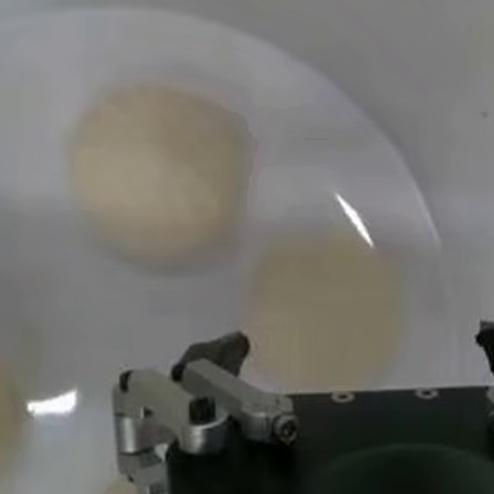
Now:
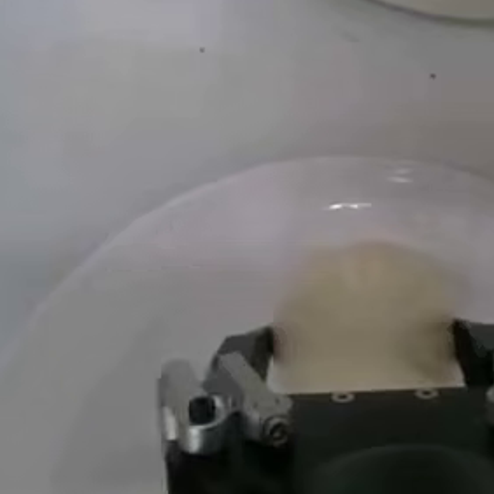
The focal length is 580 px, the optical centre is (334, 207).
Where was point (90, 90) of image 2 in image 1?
out of view
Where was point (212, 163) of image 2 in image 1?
[5, 16]
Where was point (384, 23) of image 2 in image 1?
out of view
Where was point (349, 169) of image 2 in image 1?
[137, 23]
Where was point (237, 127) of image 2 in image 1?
out of view
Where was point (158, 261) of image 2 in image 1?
out of view
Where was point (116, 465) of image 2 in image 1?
out of view
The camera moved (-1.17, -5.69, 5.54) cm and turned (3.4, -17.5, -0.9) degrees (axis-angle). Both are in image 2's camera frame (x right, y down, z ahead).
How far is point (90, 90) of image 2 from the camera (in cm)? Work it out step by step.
Same point in image 1: out of view, so can't triangulate
Depth by eye: about 26.8 cm
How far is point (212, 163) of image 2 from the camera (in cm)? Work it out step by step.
Same point in image 1: (5, 16)
Lens distortion: small
With the camera's turn undone = (5, 16) rotated by (-3.4, 17.5, 0.9) degrees = (216, 69)
Parallax in y = 69 - 163 = -94 px
Pixels from centre = 69 - 207 = -138 px
Depth = (focal length * move down - pixels from centre * move ahead) / parallax = (580 * (-5.69) - (-138) * 5.54) / (-94) = (-3300.2 - (-764.52)) / (-94) = -2535.68 / (-94) = 27.0 cm
